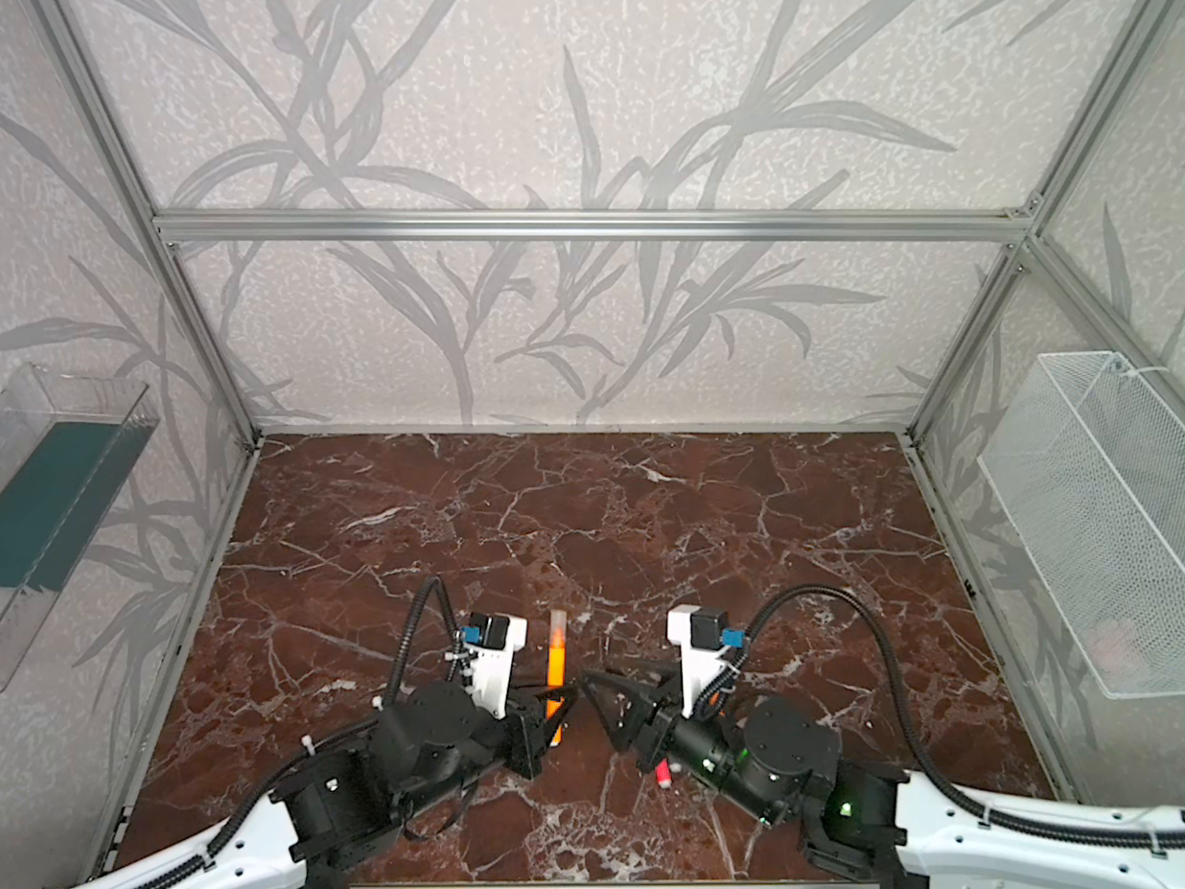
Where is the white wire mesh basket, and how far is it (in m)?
(1148, 592), 0.785 m
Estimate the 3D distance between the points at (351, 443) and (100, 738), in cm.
56.9
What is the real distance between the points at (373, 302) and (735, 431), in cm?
64.9
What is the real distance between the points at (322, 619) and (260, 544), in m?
0.180
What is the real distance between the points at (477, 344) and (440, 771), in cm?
74.5
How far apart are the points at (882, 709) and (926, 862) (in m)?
0.416
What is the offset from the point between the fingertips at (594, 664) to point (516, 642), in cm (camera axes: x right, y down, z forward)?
-7.5, -2.8, -3.1
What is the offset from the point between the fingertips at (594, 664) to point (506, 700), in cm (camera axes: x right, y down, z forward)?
-8.3, 2.1, -4.8
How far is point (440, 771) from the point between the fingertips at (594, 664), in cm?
18.8
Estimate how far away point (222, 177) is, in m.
0.929
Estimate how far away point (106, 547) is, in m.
0.907
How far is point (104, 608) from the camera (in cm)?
90.3
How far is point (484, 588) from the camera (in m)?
1.035
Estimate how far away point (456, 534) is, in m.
1.102
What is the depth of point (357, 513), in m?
1.129
